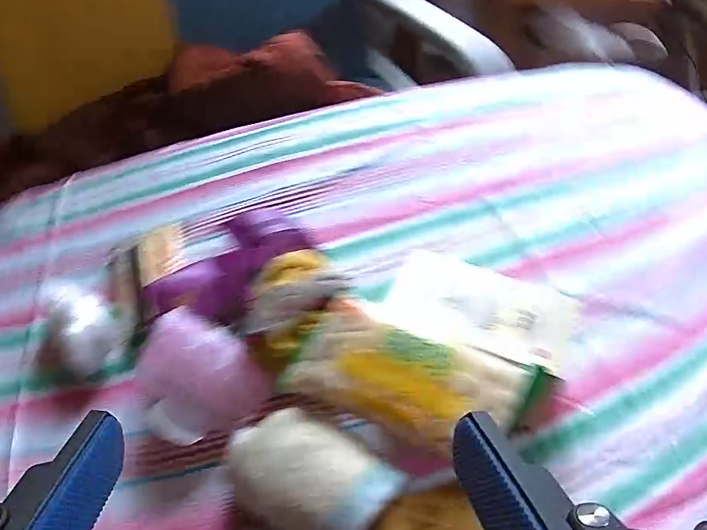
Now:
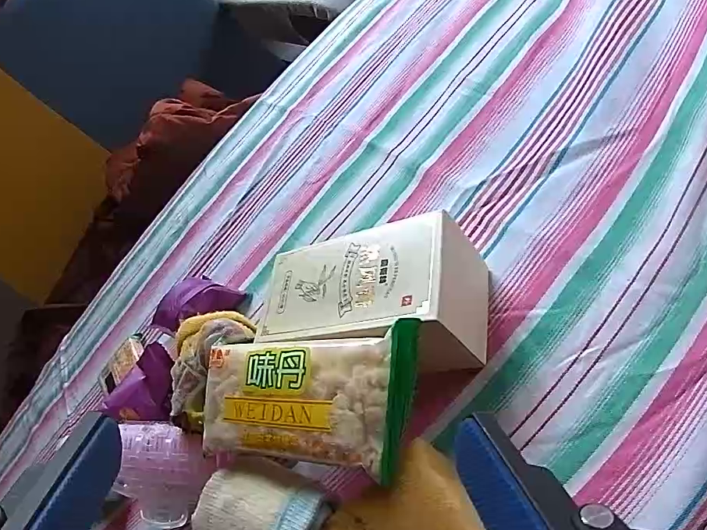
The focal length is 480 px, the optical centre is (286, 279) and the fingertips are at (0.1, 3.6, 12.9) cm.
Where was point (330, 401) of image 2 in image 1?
[459, 398]
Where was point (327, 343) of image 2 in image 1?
[465, 349]
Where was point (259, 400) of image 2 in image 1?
[391, 367]
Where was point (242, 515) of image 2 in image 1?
[316, 464]
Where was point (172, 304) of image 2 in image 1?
[252, 225]
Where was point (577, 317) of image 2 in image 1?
[611, 428]
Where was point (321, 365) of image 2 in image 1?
[458, 364]
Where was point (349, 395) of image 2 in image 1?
[481, 402]
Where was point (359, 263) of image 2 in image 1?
[506, 301]
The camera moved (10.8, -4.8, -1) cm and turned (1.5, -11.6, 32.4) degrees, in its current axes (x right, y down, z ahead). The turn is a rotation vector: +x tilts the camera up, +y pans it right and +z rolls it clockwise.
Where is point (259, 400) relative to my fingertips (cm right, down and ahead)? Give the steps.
Same point in image 1: (391, 367)
Lens distortion: small
Without the rotation = (391, 367) rotated by (-1.5, 11.6, -32.4) degrees = (533, 283)
Disparity in x = 533 - 259 = 274 px
Pixels from centre = 533 - 286 = 247 px
Depth = (focal length * move right - pixels from centre * move ahead) / disparity = (480 * 10.8 - 247 * (-1)) / 274 = (5184 - (-247)) / 274 = 5431 / 274 = 19.8 cm
Right of the camera = (x - centre x) * depth / focal length = (259 - 286) * 19.8 / 480 = -1.1 cm
Down from the camera = (y - centre y) * depth / focal length = (400 - 279) * 19.8 / 480 = 5.0 cm
From the fingertips = (right, down, depth) - fingertips = (-1.1, 5.0, 19.8) - (0.1, 3.6, 12.9) = (-1.2, 1.4, 6.9) cm
Between the fingers? no
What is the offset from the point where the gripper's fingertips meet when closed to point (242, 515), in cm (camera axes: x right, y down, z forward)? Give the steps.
Same point in image 1: (316, 464)
Lens distortion: large, but it has little effect on this depth
Without the rotation = (316, 464) rotated by (-1.5, 11.6, -32.4) degrees = (518, 413)
Disparity in x = 518 - 242 = 276 px
Pixels from centre = 518 - 286 = 232 px
Depth = (focal length * move right - pixels from centre * move ahead) / disparity = (480 * 10.8 - 232 * (-1)) / 276 = (5184 - (-232)) / 276 = 5416 / 276 = 19.6 cm
Right of the camera ~ -2.0 cm
Down from the camera ~ 10.6 cm
From the fingertips = (right, down, depth) - fingertips = (-2.0, 10.6, 19.6) - (0.1, 3.6, 12.9) = (-2.1, 7.0, 6.7) cm
Between the fingers? no
